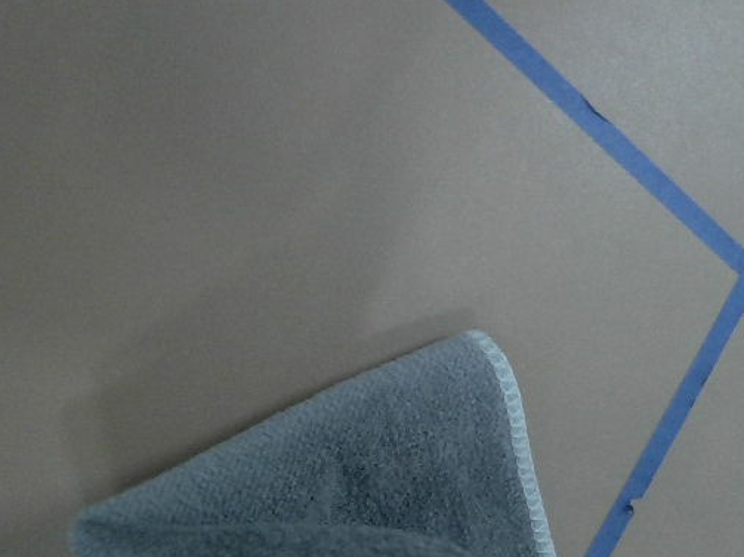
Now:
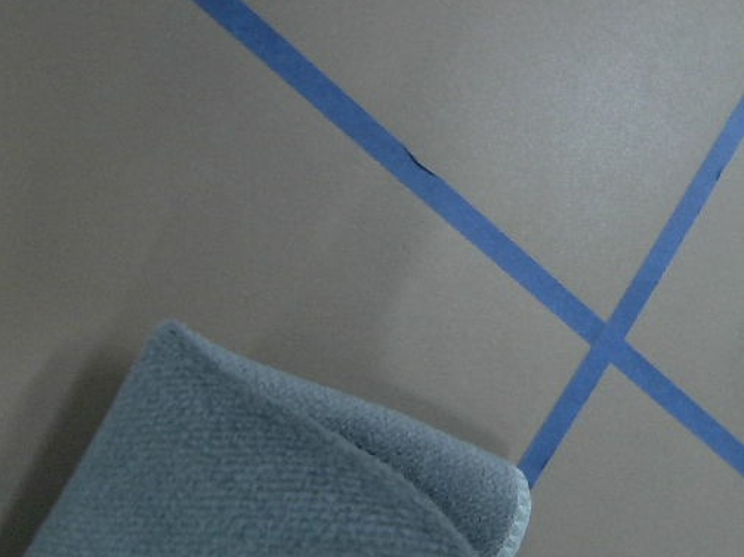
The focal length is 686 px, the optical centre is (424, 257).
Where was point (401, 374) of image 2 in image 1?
[585, 300]
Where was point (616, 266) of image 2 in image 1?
out of view
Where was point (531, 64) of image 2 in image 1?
[682, 20]
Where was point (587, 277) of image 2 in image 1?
[734, 213]
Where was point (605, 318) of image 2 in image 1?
out of view
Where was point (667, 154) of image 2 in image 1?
out of view
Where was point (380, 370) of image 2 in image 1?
[568, 296]
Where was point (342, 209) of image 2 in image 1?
[532, 151]
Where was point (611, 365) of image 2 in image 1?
out of view
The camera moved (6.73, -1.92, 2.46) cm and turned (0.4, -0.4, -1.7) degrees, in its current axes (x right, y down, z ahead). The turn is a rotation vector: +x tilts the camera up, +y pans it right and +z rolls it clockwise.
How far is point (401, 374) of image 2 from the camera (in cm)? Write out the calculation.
Match in image 1: (585, 300)
Lens distortion: small
Without the rotation = (585, 300) rotated by (-0.4, 0.4, 1.7) degrees = (589, 310)
Shift in x = 589 − 401 = 188 px
Pixels from centre = 589 − 424 = 165 px
Depth = (focal length × move right − pixels from centre × move ahead) ÷ shift = (686 × 6.73 − 165 × 2.46) ÷ 188 = (4616.78 − 405.9) ÷ 188 = 4210.88 ÷ 188 = 22.4 cm
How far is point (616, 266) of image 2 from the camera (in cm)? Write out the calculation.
Match in image 1: out of view, so can't triangulate
Depth ≈ 25.4 cm
